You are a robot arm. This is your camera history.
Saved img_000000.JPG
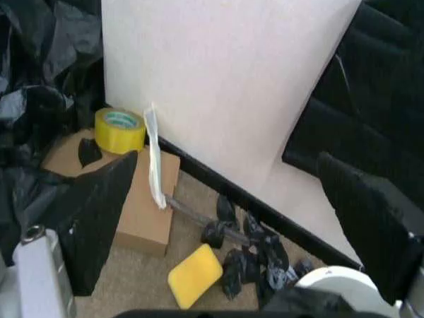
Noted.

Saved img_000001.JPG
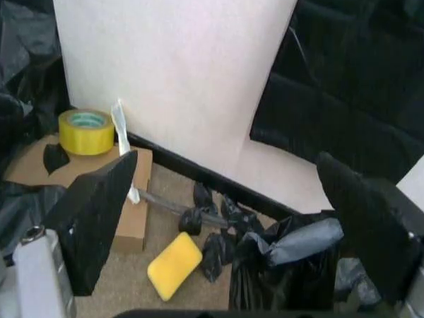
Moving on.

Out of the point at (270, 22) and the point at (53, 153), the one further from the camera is the point at (53, 153).
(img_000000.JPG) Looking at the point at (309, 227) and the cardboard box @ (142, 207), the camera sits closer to the cardboard box @ (142, 207).
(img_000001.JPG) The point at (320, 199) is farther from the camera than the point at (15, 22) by 15 cm.
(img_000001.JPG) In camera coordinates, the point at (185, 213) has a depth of 56 cm.
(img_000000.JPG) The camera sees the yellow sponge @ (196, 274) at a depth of 50 cm.
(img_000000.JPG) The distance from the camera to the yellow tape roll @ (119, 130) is 52 cm.
